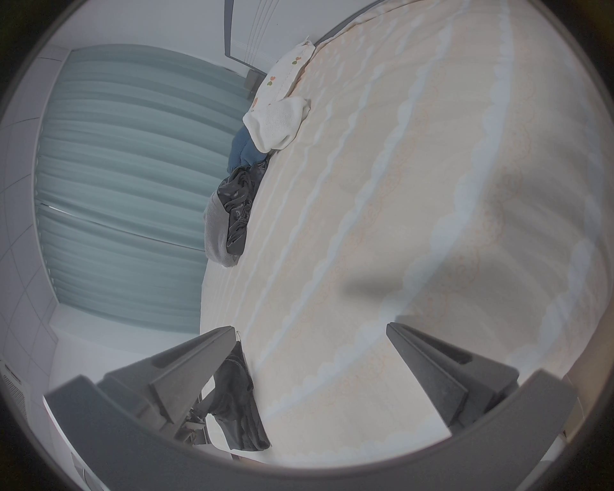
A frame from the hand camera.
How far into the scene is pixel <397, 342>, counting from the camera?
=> About 0.075 m
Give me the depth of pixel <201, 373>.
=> About 0.053 m
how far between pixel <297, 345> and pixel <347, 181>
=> About 0.181 m
